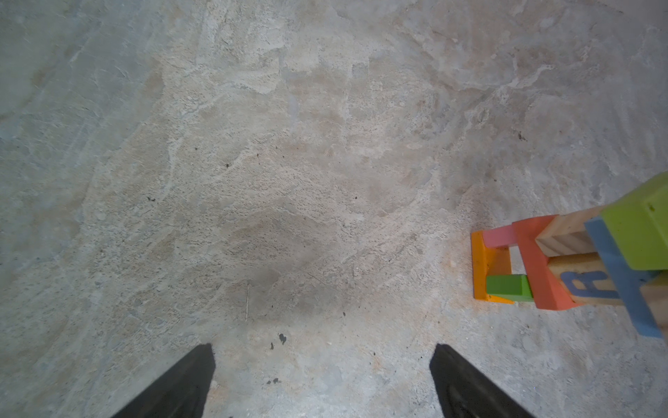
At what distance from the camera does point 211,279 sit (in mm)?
171

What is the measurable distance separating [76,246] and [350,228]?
7.66 inches

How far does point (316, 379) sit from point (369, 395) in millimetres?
43

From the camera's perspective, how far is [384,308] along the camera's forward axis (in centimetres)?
19.3

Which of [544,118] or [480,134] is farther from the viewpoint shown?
[544,118]

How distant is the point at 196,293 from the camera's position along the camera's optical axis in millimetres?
167

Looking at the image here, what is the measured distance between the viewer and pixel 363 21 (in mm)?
256

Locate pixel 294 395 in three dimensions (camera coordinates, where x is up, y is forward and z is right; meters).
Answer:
(-0.115, 0.166, -0.020)

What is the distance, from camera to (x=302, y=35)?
0.234 meters

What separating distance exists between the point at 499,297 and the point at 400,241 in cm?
9.2

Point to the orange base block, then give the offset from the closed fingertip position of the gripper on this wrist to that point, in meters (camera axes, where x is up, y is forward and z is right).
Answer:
(480, 268), offset (0.013, 0.115, 0.142)

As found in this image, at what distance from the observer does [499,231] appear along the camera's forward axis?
0.195m

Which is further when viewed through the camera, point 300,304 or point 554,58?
point 554,58

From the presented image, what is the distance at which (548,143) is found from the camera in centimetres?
27.6

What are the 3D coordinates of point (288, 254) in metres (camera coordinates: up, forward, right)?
(-0.024, 0.186, -0.028)

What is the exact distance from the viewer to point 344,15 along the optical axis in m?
0.251

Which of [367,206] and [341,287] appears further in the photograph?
[367,206]

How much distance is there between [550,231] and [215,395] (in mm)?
248
